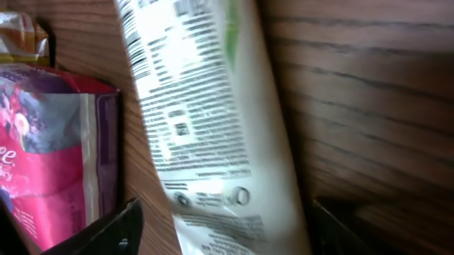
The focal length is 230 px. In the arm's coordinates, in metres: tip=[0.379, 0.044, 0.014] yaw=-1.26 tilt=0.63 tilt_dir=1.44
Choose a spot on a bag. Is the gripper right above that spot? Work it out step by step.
Bag: pixel (59, 105)
Going straight down, the gripper lands at: (224, 210)
Offset right in the image ≈ -0.111 m
Offset up in the image ≈ 0.040 m
Image right, in the arm's axes = (cos(yaw), sin(yaw)) = (cos(-1.26), sin(-1.26)) = (0.306, -0.952)
Image up, in the arm's axes = (-sin(yaw), cos(yaw)) = (0.952, 0.306)
Move = offset right × image right + offset up × image up = -0.111 × (0.306, -0.952) + 0.040 × (0.952, 0.306) = (0.004, 0.118) m
Target = tip + move = (0.379, 0.044) + (0.004, 0.118) = (0.383, 0.162) m
Distance to move = √(0.004² + 0.118²) = 0.118 m
Lined up (within 0.02 m)? 0.118 ≥ 0.02, so no
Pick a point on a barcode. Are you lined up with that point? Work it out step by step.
Barcode: pixel (136, 49)
Going straight down, the gripper lands at: (224, 210)
Offset right in the image ≈ -0.030 m
Offset up in the image ≈ 0.065 m
Image right, in the arm's axes = (cos(yaw), sin(yaw)) = (cos(-1.26), sin(-1.26)) = (0.306, -0.952)
Image up, in the arm's axes = (-sin(yaw), cos(yaw)) = (0.952, 0.306)
Move = offset right × image right + offset up × image up = -0.030 × (0.306, -0.952) + 0.065 × (0.952, 0.306) = (0.053, 0.048) m
Target = tip + move = (0.379, 0.044) + (0.053, 0.048) = (0.432, 0.092) m
Distance to move = √(0.053² + 0.048²) = 0.072 m
Lined up (within 0.02 m)? 0.072 ≥ 0.02, so no
